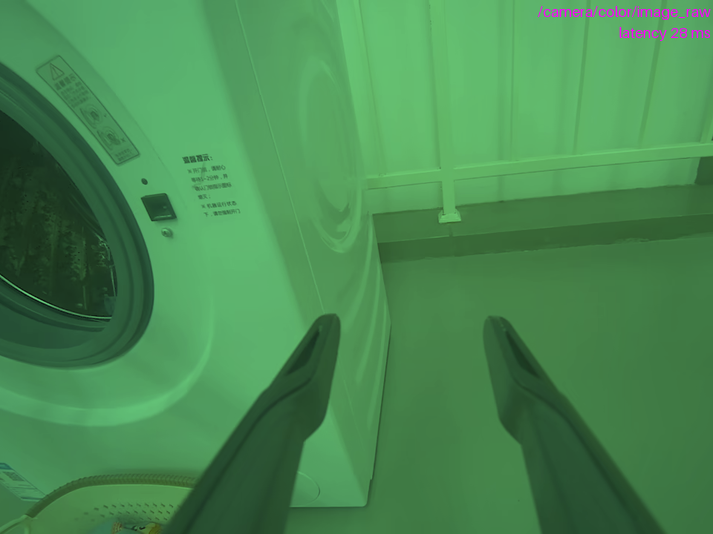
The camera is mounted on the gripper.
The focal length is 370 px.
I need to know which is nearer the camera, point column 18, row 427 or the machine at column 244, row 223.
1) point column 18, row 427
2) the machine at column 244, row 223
2) the machine at column 244, row 223

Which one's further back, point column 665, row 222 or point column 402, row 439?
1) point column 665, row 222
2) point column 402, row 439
1) point column 665, row 222

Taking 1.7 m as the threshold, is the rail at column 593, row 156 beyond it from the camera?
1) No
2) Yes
1) No

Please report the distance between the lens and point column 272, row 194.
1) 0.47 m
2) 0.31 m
2) 0.31 m

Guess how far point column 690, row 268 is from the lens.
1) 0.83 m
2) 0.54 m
1) 0.83 m

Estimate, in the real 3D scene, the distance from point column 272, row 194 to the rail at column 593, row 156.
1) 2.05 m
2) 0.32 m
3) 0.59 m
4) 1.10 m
4) 1.10 m

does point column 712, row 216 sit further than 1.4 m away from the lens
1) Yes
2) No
2) No

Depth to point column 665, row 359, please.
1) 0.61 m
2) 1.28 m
1) 0.61 m

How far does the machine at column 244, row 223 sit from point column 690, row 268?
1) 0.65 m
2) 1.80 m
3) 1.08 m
3) 1.08 m

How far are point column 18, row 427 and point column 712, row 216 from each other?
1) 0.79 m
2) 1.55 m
2) 1.55 m

